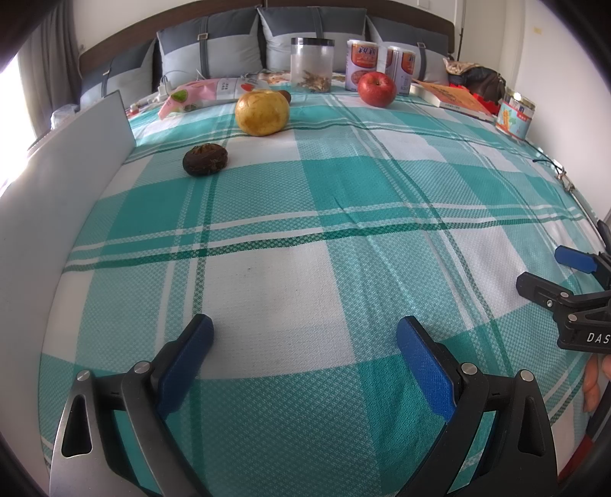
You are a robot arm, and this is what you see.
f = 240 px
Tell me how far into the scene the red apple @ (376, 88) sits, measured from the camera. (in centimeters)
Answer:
around 29.8 cm
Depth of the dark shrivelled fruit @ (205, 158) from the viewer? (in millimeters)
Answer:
around 183 mm
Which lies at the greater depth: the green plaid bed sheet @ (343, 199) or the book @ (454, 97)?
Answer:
the book
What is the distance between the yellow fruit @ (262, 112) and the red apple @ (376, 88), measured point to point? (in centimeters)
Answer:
around 21.6 cm
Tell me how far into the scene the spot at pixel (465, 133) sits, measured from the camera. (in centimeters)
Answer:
around 29.6 cm
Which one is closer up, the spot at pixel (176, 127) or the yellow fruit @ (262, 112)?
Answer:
the yellow fruit @ (262, 112)
